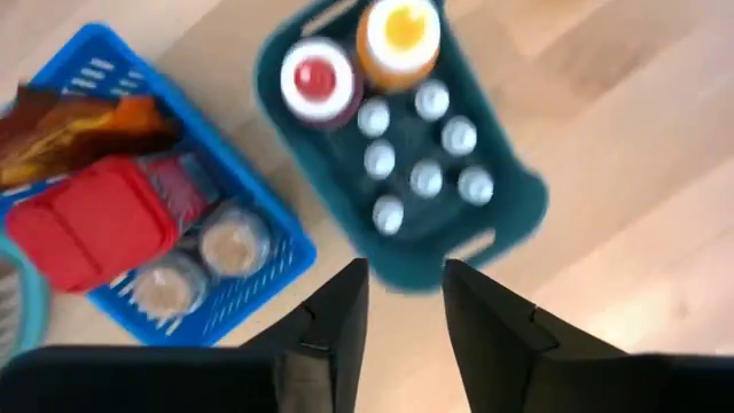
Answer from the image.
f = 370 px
What's the sideways correction so the jaws line up with the blue bin near (264, 281)? Roughly is fine. Answer: The lateral shift required before the jaws line up with the blue bin near (264, 281) is 7 cm to the left.
Would the gripper still be short of the orange-capped bottle near (399, 28) after advancing 8 cm in the direction it points? Answer: No
Tell me the sideways distance I'd have to cover to line up with the brown packet. Roughly is fine. Answer: The lateral offset of the brown packet from the gripper fingertips is 12 cm to the left.
Is the red carton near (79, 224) located at the right of the gripper, in this picture? Answer: No
If the gripper were to line up with the red-capped bottle near (315, 78), would it shift left or right? Answer: The side of the gripper that the red-capped bottle near (315, 78) is on is the left.
can u tell if the dark teal bin near (504, 224) is left or right of gripper Answer: In the photo, the dark teal bin near (504, 224) is found to the right of the gripper.
Along the approach vector, what's the offset from the TCP to the dark teal bin near (504, 224)? Roughly is fine. Answer: The forward distance from the fingertips along the approach axis to the dark teal bin near (504, 224) is 10 cm.
